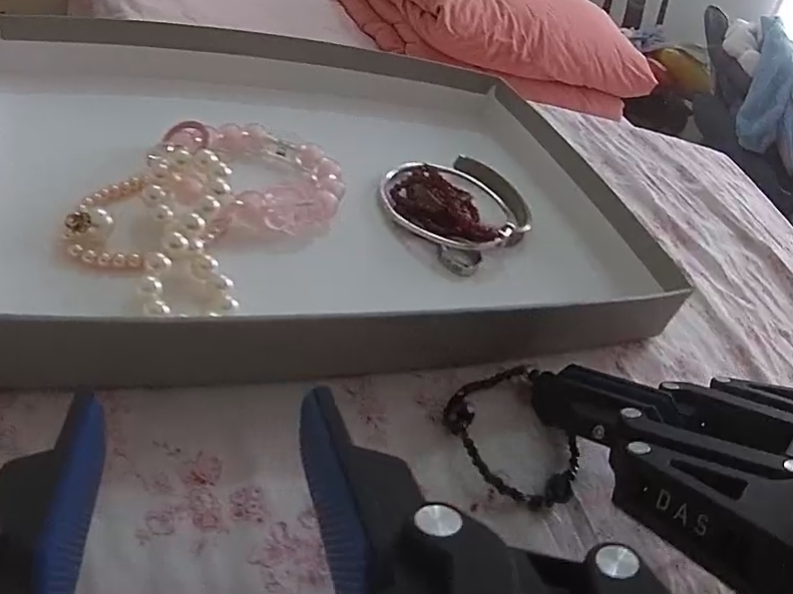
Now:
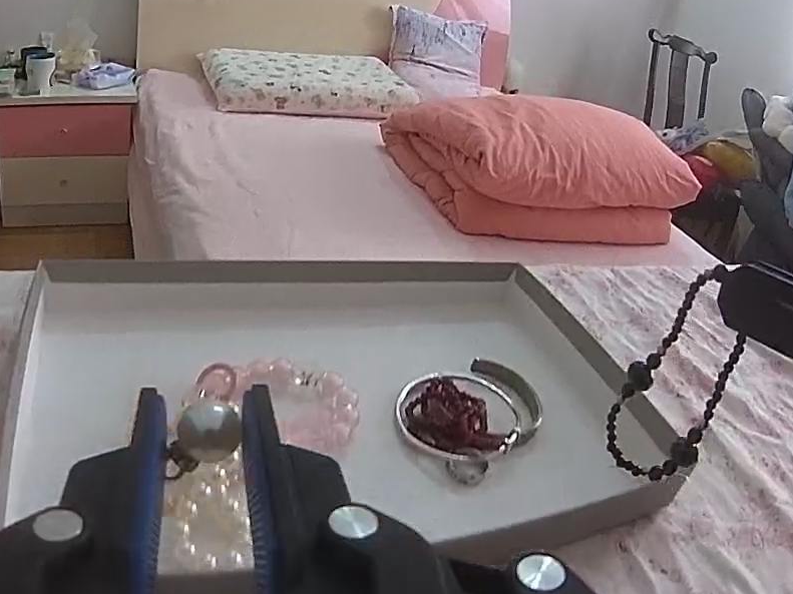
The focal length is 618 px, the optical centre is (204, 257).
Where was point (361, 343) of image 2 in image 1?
[337, 126]
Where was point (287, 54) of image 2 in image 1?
out of view
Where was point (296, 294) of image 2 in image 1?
[268, 72]
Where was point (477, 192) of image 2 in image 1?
[430, 46]
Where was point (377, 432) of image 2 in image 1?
[361, 210]
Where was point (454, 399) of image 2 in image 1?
[442, 187]
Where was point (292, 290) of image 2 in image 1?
[264, 67]
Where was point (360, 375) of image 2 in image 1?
[342, 152]
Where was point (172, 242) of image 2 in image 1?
hidden
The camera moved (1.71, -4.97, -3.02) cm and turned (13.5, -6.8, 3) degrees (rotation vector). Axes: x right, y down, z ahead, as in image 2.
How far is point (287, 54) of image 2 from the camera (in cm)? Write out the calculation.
Same point in image 1: out of view, so can't triangulate
Depth by eye ≈ 200.3 cm
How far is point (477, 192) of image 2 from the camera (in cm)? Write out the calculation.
Same point in image 1: (430, 46)
Lens distortion: too large to triangulate
Depth by eye ≈ 118.0 cm
